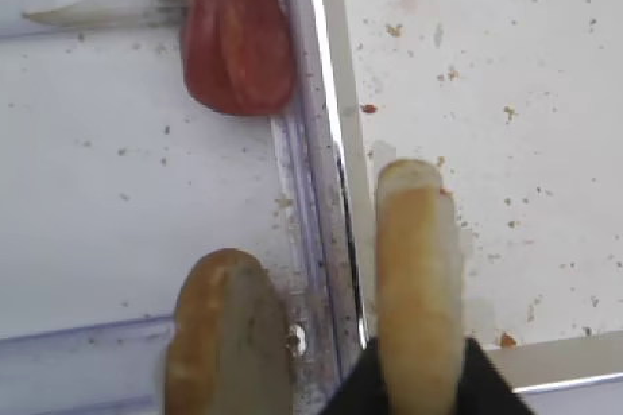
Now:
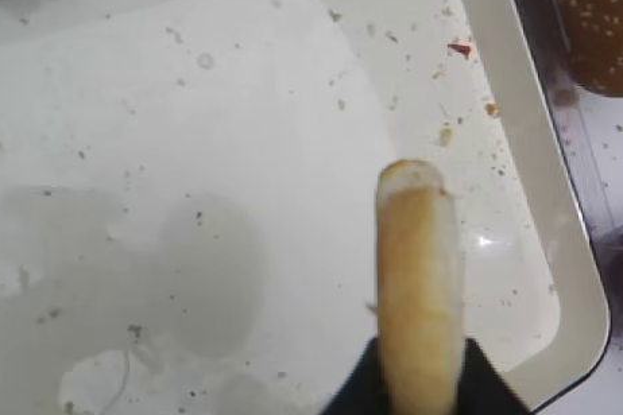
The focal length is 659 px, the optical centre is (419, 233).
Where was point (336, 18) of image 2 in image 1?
out of view
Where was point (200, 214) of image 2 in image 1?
[595, 23]
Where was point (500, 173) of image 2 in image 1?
out of view
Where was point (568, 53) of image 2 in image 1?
out of view
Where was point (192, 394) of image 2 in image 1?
[539, 190]
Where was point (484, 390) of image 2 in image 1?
on the gripper
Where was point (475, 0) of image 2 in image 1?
out of view
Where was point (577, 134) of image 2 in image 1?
out of view
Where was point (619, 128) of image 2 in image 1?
out of view
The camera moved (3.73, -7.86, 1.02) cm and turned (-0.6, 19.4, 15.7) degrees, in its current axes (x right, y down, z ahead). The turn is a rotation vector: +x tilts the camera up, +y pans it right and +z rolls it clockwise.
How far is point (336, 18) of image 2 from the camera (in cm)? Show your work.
Match in image 1: out of view, so can't triangulate
Depth ≈ 26.5 cm
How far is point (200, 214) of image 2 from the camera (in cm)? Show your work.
Match in image 1: (595, 23)
Lens distortion: small
Without the rotation = (595, 23) rotated by (0.6, -19.4, -15.7) degrees = (308, 10)
Disparity in y = 10 − 214 = -204 px
Pixels from centre = 10 − 233 = -223 px
Depth = (focal length × move down − pixels from centre × move ahead) / disparity = (659 × (-7.86) − (-223) × 1.02) / (-204) = (-5179.74 − (-227.46)) / (-204) = -4952.28 / (-204) = 24.3 cm
